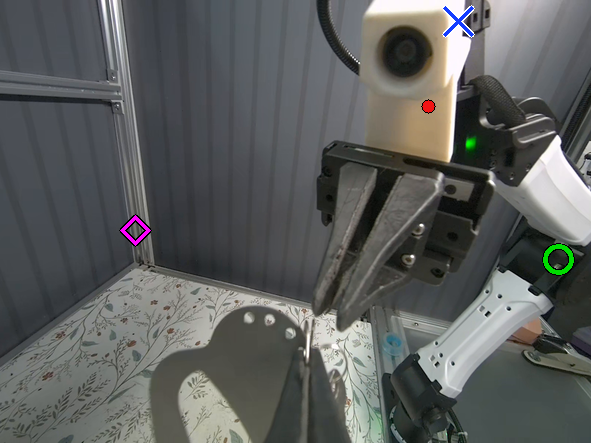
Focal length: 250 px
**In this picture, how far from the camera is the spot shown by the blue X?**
Approximately 8.4 cm

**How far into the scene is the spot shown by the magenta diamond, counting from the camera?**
Approximately 77.6 cm

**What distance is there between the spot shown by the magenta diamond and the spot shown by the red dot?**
Approximately 86.1 cm

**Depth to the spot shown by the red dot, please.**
Approximately 11.9 cm

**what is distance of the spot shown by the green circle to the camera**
Approximately 30.4 cm

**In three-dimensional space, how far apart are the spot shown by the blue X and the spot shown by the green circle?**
Approximately 37.2 cm

